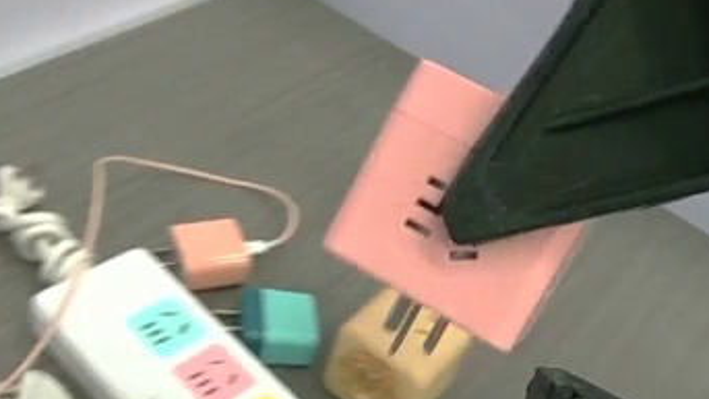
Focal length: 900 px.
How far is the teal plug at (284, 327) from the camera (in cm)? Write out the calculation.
Physical size ≈ 4.6 cm
Edges: (240, 324), (319, 330)
Apparent size = √((319 - 240)² + (330 - 324)²) = 79 px
Distance from the camera = focal length × physical size / apparent size = 900 × 4.6 / 79 = 52.4 cm
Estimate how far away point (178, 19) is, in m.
0.787
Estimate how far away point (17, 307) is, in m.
0.527
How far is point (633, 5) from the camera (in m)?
0.210
